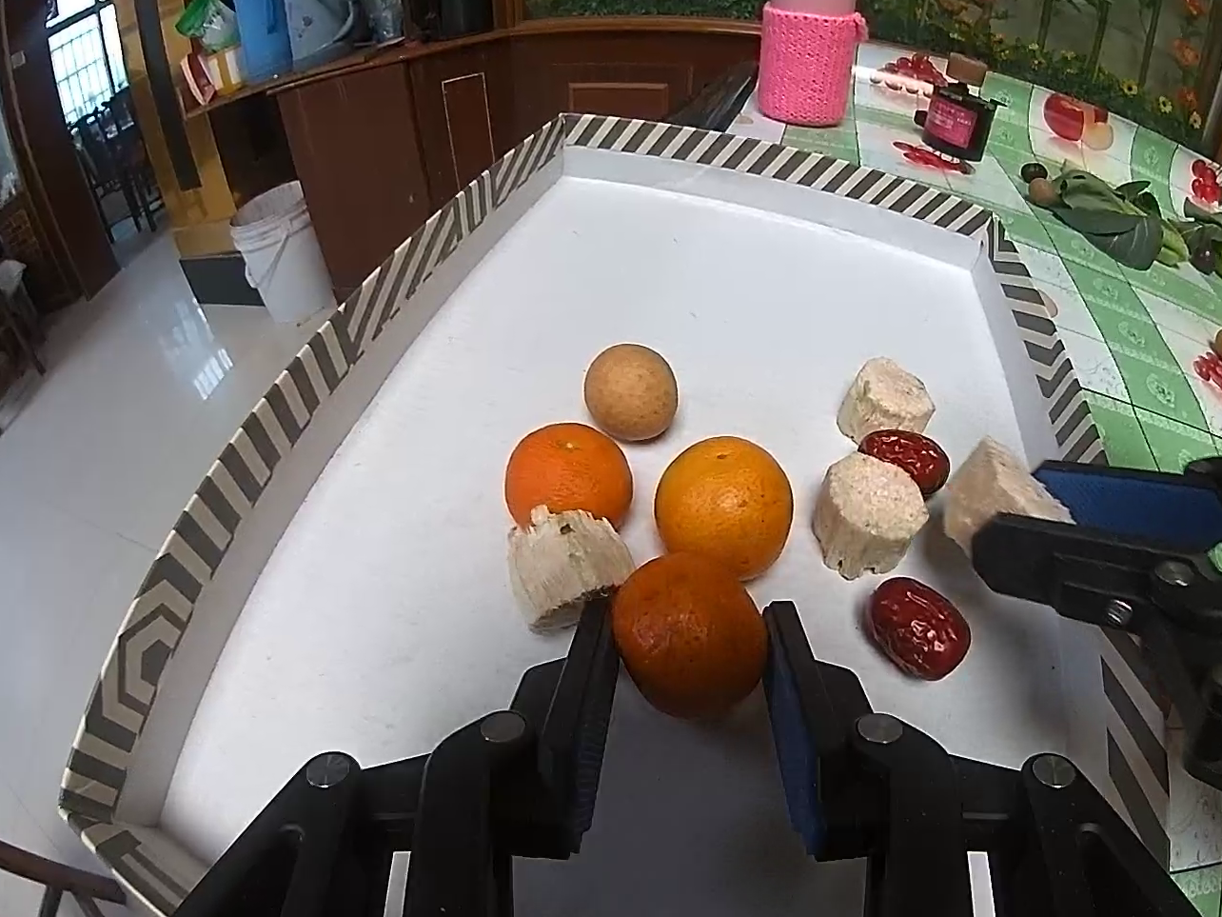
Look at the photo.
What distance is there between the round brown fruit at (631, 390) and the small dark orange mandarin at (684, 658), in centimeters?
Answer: approximately 7.8 cm
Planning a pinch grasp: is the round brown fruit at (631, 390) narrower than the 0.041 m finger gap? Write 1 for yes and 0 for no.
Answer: 1
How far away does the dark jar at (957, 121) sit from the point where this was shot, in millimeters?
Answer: approximately 379 mm
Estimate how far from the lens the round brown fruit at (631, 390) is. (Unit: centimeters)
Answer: approximately 15.3 cm
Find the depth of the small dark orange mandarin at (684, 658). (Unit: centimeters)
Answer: approximately 9.8 cm
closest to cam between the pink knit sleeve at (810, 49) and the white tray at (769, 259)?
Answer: the white tray
